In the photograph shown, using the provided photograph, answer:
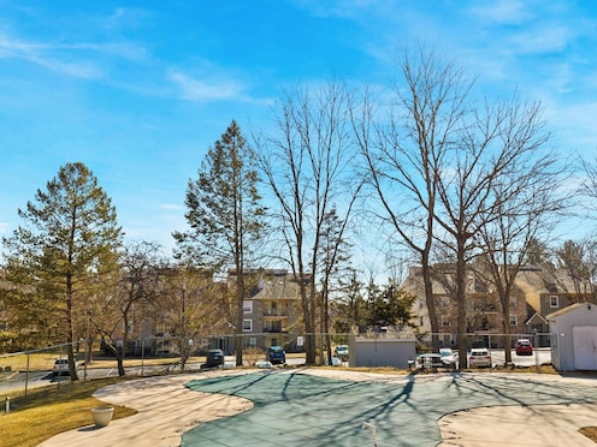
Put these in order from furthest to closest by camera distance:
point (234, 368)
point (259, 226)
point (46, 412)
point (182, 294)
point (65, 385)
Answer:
point (182, 294), point (259, 226), point (234, 368), point (65, 385), point (46, 412)

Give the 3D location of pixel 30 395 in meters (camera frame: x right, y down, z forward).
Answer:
(-9.48, 6.14, 18.13)

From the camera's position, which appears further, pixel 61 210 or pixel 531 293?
pixel 531 293

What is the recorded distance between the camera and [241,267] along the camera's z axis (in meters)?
29.3

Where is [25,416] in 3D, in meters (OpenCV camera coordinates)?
(-7.51, 5.34, 14.11)

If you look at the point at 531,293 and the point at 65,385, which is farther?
the point at 531,293

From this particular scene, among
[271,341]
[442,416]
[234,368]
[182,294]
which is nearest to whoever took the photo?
[442,416]

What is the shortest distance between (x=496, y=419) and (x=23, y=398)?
1510 cm

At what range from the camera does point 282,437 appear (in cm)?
1020

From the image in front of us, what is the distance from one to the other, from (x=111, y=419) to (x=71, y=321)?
14.7 metres

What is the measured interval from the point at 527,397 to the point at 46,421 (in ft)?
43.8

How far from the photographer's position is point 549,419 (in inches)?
445

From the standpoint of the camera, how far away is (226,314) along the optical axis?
127 feet

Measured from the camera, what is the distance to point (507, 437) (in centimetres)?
977

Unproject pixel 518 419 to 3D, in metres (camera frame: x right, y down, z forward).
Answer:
(5.14, 4.61, 11.36)

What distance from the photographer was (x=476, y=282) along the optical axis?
53.9 m

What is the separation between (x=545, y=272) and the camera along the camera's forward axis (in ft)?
206

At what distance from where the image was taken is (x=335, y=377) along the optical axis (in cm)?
2004

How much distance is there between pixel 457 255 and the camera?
23772 millimetres

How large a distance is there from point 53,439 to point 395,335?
865 inches

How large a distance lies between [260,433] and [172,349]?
29218 mm

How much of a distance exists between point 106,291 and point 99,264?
1533 mm
